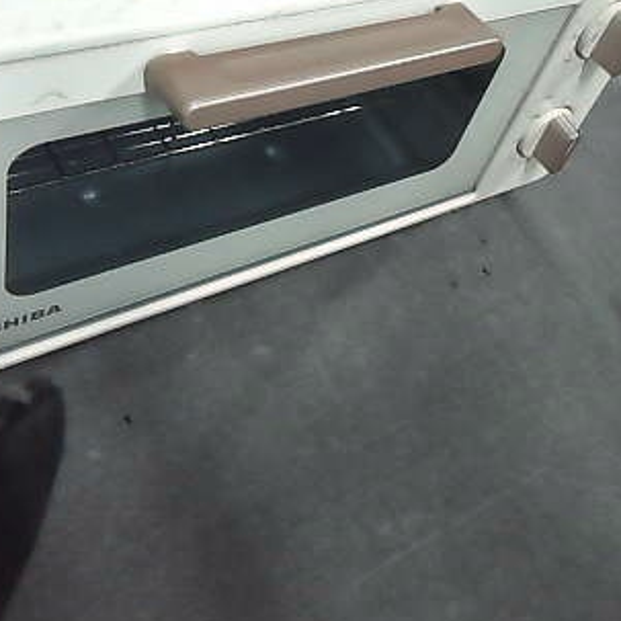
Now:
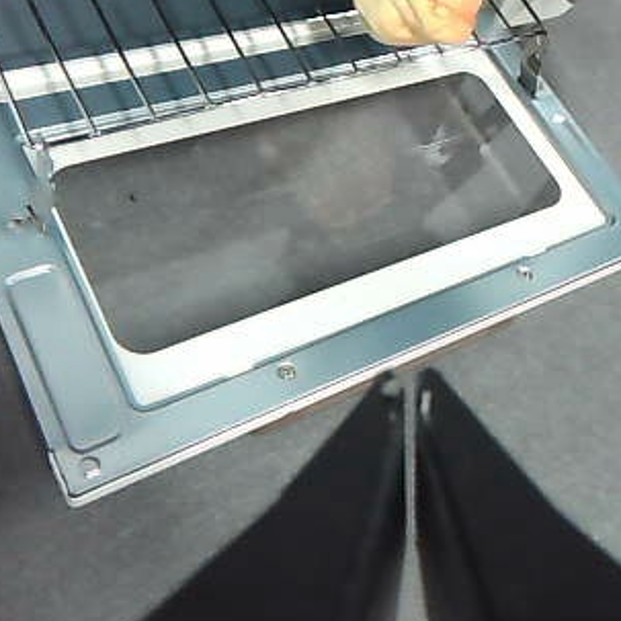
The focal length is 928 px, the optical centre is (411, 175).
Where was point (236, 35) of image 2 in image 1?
[227, 244]
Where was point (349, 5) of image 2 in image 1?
[336, 192]
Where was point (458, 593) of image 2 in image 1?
on the gripper
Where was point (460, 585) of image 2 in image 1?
on the gripper
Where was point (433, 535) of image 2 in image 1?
on the gripper
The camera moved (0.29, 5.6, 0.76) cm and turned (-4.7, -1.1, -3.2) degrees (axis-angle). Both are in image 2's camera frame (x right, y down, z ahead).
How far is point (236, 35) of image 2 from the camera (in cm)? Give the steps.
In image 1: (227, 244)
Lens distortion: small
With the camera's turn undone = (227, 244) rotated by (4.7, 1.1, 3.2) degrees = (244, 158)
Disparity in y = 158 − 35 = 123 px
Pixels from centre = 158 − 175 = -17 px
Depth = (focal length × move down − pixels from centre × move ahead) ÷ disparity = (928 × 5.6 − (-17) × 0.76) ÷ 123 = (5196.8 − (-12.92)) ÷ 123 = 5209.72 ÷ 123 = 42.4 cm
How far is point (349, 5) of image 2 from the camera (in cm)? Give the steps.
In image 1: (336, 192)
Lens distortion: small
With the camera's turn undone = (336, 192) rotated by (4.7, 1.1, 3.2) degrees = (355, 112)
Disparity in y = 112 − 5 = 107 px
Pixels from centre = 112 − 175 = -63 px
Depth = (focal length × move down − pixels from centre × move ahead) ÷ disparity = (928 × 5.6 − (-63) × 0.76) ÷ 107 = (5196.8 − (-47.88)) ÷ 107 = 5244.68 ÷ 107 = 49.0 cm
